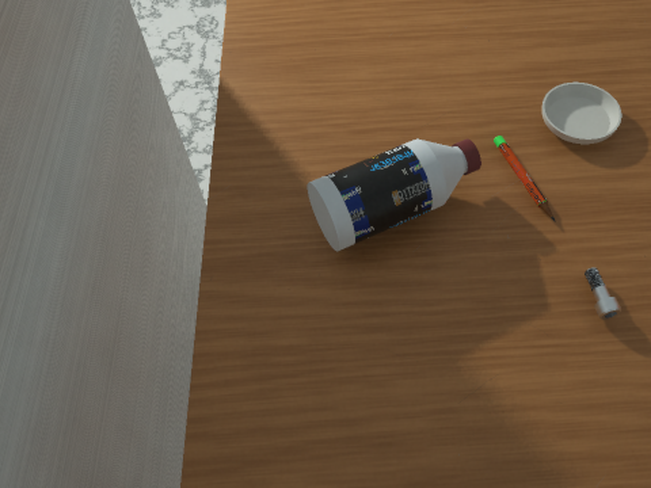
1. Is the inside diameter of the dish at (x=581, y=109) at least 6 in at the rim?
Nope.
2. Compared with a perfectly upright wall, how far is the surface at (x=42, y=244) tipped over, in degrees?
0
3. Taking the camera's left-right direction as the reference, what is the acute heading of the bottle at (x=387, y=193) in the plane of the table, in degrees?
25
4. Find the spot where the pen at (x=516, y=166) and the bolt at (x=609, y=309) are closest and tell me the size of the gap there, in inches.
2
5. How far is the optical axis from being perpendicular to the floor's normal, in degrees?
57
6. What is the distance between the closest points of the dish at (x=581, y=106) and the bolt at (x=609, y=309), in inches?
6
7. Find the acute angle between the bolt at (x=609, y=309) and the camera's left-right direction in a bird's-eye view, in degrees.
80
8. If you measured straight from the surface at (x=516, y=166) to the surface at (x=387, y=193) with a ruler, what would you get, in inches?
6
